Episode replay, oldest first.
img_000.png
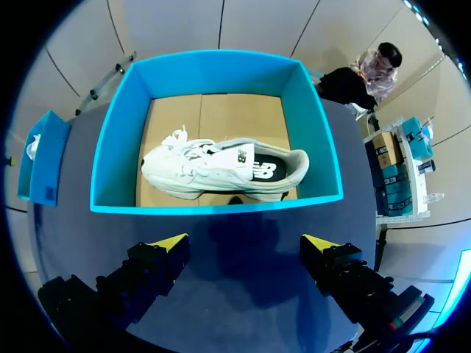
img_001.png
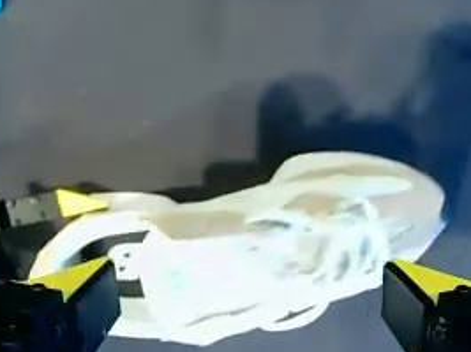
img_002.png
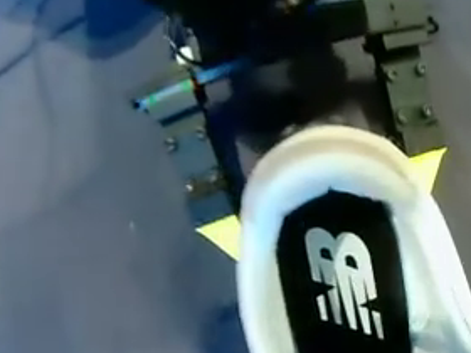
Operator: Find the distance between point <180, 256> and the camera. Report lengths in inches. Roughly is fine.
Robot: 9 inches
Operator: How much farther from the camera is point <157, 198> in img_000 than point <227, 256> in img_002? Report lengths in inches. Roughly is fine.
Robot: 3 inches
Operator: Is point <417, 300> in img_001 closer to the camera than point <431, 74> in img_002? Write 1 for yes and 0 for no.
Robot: 1
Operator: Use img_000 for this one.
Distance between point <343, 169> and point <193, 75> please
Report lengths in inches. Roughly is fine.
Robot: 18 inches
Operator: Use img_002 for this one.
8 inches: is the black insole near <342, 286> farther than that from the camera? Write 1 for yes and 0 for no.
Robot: 0
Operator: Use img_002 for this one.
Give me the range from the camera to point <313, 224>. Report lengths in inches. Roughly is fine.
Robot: 6 inches
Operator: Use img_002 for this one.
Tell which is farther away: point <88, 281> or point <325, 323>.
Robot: Point <88, 281>
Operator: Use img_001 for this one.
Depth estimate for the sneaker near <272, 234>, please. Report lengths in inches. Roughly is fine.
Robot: 8 inches
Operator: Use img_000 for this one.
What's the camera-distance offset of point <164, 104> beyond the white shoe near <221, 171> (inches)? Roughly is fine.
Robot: 5 inches
